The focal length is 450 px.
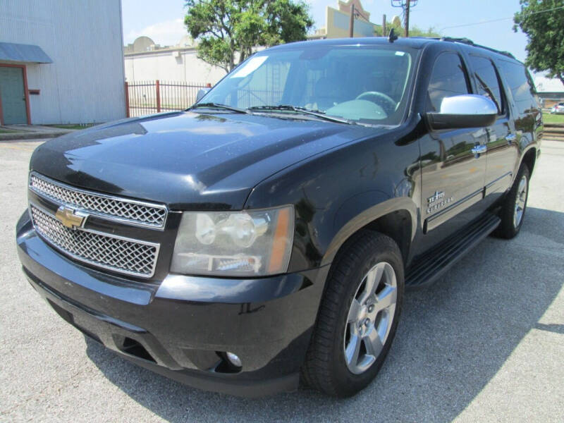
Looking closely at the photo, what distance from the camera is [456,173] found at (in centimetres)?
306

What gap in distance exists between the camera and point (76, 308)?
197 cm

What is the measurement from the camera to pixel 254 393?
6.01 feet

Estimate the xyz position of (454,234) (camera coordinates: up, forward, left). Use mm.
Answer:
(-185, 3604, -1389)

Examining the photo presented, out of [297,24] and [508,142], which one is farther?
[297,24]

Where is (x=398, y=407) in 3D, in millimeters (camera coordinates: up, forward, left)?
(-985, 2250, -587)

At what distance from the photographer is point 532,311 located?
3354mm

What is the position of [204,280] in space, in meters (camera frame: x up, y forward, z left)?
(-0.26, 1.72, 0.30)

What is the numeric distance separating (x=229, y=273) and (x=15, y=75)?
19.5 metres

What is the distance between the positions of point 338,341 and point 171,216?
93 centimetres

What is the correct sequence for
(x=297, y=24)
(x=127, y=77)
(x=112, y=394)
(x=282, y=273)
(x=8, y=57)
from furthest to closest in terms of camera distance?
(x=127, y=77), (x=297, y=24), (x=8, y=57), (x=112, y=394), (x=282, y=273)

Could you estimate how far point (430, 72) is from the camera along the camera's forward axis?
2.93m

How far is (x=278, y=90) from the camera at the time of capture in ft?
10.6

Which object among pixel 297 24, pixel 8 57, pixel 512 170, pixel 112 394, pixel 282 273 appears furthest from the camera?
pixel 297 24

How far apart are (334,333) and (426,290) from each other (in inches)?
78.0

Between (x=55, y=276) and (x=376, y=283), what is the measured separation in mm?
1550

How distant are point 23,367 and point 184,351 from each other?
4.12ft

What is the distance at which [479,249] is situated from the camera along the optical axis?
469 cm

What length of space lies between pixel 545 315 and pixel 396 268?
1.66 meters

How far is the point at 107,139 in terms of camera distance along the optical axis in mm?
2320

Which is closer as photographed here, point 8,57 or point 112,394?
point 112,394

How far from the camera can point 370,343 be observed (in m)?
2.37
